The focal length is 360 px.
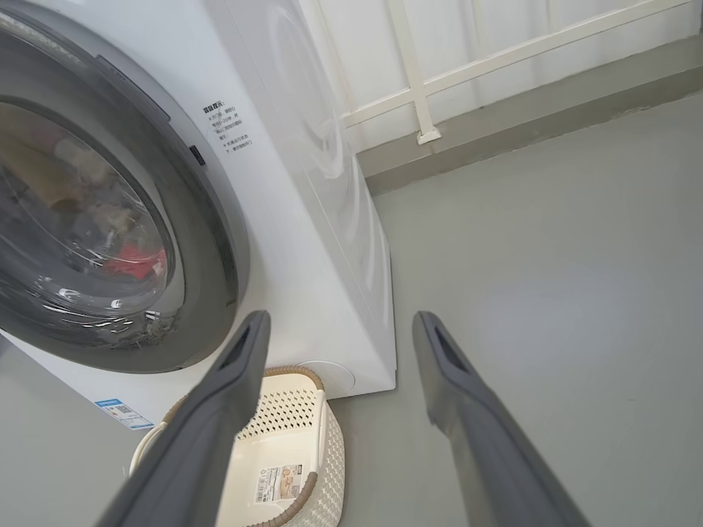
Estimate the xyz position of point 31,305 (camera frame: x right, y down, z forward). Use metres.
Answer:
(-0.495, 0.063, 0.508)

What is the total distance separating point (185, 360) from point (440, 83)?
45.46 inches

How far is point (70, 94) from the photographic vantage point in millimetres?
310

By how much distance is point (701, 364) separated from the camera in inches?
18.76

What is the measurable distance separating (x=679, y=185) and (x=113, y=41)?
100.6 cm

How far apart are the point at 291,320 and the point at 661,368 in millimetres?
523

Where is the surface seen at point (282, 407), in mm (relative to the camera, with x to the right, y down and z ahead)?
(-121, 254, 601)

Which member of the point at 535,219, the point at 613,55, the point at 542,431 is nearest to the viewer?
the point at 542,431

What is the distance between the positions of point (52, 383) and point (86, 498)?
64.6 cm

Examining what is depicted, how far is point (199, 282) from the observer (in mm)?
415

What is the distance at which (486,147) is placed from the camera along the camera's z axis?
116.8 centimetres

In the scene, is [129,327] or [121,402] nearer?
[129,327]

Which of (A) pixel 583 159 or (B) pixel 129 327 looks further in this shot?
(A) pixel 583 159

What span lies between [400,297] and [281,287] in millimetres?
402

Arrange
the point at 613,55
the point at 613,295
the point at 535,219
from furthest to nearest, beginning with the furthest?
the point at 613,55 → the point at 535,219 → the point at 613,295

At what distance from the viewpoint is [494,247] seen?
32.93 inches

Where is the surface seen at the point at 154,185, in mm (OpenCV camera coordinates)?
(-199, -79, 355)

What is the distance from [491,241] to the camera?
0.86 m

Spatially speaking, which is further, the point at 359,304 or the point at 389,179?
the point at 389,179

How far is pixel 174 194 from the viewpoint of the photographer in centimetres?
35.1

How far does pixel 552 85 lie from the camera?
1.27m

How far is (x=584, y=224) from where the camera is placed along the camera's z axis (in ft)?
2.58

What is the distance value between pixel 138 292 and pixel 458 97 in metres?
1.28
